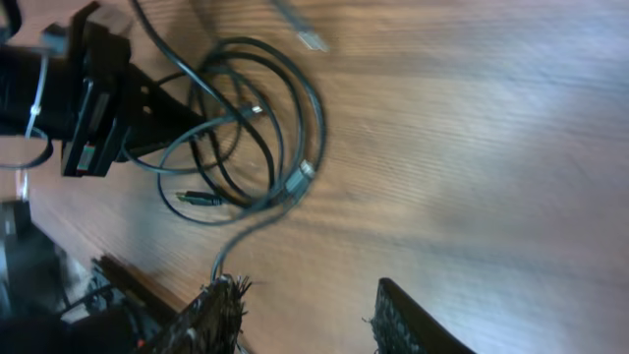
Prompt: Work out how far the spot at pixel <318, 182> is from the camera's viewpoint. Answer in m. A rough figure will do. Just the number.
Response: 0.24

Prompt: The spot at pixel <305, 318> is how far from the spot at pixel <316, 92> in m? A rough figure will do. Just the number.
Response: 0.18

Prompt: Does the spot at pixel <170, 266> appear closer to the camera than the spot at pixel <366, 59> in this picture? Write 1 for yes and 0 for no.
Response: 0

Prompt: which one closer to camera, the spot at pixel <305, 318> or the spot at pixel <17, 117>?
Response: spot at pixel <17, 117>

